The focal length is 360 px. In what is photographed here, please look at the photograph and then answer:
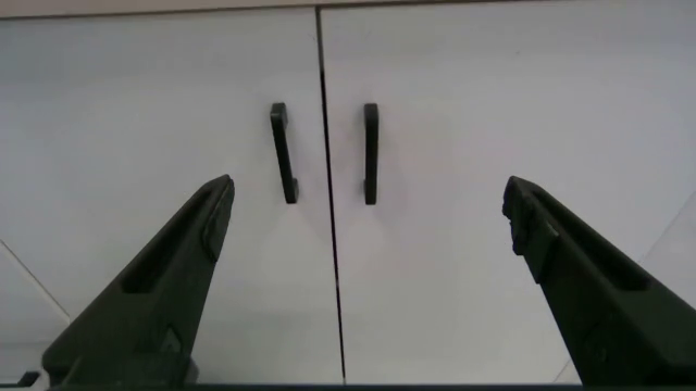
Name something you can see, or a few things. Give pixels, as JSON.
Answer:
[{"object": "paired doors", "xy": [285, 152]}]

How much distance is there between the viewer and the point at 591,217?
0.376m

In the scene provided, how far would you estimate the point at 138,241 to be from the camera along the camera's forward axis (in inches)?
15.16
